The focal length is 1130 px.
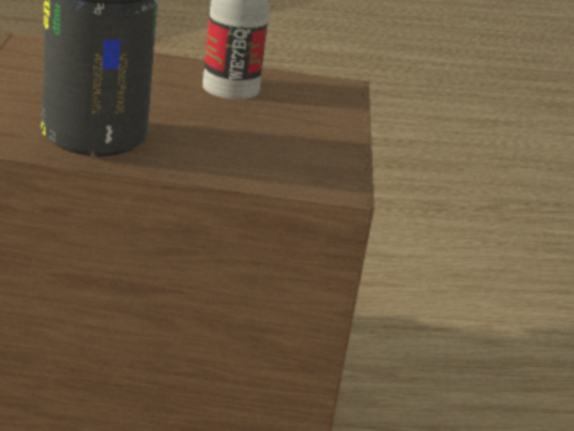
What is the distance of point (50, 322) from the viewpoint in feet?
2.545

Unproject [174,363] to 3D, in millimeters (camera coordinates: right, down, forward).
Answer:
(-79, 103, 786)

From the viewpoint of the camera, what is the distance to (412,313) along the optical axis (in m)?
1.418

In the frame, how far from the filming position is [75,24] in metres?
0.694

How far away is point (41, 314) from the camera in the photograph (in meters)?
0.773

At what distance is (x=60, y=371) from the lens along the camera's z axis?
79.5cm

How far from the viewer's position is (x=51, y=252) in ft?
2.460

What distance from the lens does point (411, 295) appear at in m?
1.456

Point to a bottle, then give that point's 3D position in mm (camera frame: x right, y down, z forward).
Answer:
(237, 32), at (-37, -134, 836)

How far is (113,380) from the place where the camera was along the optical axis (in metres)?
0.796

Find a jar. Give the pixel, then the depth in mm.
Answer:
[98,51], 701 mm
